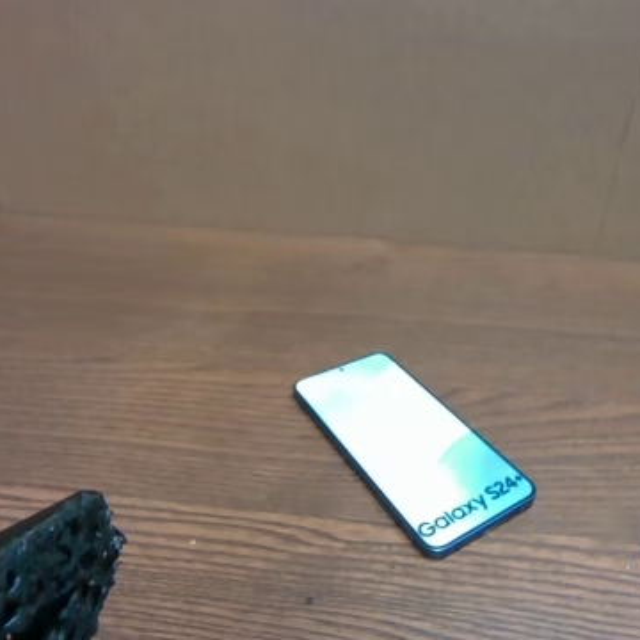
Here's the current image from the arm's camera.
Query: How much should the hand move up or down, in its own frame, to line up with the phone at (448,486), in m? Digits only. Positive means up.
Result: -0.145
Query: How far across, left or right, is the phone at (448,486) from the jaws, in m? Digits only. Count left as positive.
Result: -0.029
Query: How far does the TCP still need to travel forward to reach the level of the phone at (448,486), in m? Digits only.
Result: 0.170
